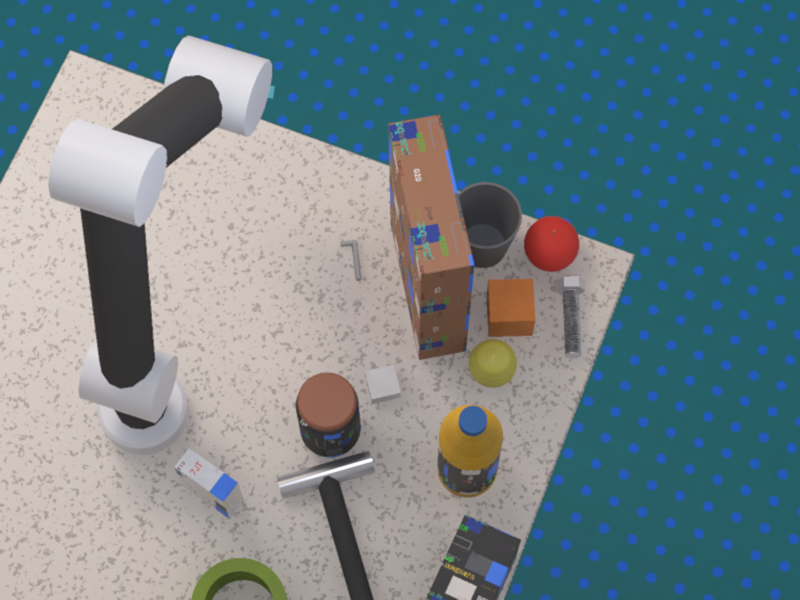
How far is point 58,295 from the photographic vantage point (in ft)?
7.089

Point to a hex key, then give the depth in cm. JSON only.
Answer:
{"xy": [355, 256], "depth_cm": 217.1}

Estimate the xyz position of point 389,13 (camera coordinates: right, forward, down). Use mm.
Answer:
(-20, 3367, -535)

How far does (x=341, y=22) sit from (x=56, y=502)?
1.519 m

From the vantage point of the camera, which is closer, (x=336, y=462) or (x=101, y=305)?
(x=101, y=305)

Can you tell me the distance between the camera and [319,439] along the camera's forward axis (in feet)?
6.619

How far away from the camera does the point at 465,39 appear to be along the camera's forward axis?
10.980ft

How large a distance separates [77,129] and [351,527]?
614 millimetres

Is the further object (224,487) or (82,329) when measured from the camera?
(82,329)

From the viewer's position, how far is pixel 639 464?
3057 mm

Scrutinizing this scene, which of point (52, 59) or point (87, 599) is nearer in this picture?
point (87, 599)

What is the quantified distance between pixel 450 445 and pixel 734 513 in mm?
1216

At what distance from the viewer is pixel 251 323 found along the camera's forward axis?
214.7cm

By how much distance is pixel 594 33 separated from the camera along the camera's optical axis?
10.992 ft

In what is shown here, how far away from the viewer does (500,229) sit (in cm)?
217.9

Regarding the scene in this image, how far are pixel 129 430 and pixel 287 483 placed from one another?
0.192m

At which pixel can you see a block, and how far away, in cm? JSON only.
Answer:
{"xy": [382, 384], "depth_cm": 210.0}

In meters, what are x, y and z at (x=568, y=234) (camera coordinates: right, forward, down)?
(0.199, 2.125, -0.077)

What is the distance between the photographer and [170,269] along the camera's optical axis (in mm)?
2172
